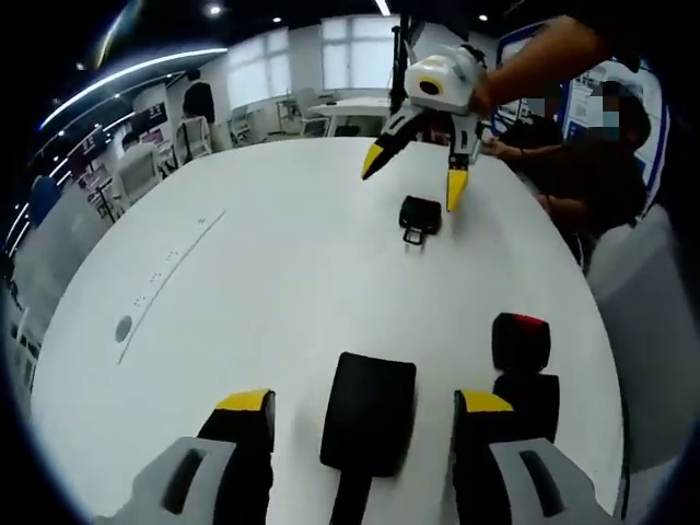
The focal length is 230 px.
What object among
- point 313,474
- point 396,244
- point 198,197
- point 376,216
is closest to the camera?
point 313,474

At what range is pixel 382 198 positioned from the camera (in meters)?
0.345

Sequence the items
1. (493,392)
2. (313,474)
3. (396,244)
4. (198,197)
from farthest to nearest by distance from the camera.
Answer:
(198,197) → (396,244) → (493,392) → (313,474)

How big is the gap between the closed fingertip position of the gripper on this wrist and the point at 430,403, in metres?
0.064

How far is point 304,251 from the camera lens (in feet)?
0.862

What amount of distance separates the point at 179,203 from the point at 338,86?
375.3cm

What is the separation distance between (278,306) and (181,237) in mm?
269

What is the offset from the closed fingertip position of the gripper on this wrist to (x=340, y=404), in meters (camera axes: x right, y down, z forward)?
(-0.016, 0.016, 0.009)

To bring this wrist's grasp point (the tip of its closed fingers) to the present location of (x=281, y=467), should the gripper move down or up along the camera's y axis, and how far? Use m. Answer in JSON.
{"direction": "down", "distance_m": 0.070}

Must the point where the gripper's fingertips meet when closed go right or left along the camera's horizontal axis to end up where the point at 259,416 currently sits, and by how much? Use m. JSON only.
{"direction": "left", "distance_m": 0.046}

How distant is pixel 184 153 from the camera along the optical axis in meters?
1.578

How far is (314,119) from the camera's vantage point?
164.9cm

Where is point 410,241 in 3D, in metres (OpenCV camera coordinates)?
(0.057, -0.045, 0.261)

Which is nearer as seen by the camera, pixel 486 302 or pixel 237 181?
pixel 486 302

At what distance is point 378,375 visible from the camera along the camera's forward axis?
13.6 centimetres

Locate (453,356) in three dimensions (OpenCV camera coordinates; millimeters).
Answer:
(75, 62, 172)

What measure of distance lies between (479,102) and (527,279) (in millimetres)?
226

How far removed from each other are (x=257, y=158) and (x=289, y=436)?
698mm

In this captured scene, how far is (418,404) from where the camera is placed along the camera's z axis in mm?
148

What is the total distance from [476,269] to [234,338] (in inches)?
10.19

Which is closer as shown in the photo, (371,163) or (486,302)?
(486,302)

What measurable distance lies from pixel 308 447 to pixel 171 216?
1.728 ft

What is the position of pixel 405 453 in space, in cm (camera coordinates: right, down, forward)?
(3.0, 11.7, 12.3)

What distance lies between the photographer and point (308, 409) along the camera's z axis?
0.146 metres

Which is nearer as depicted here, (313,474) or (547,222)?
(313,474)

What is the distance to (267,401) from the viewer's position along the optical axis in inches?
3.54

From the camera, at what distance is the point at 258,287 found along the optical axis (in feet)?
0.742
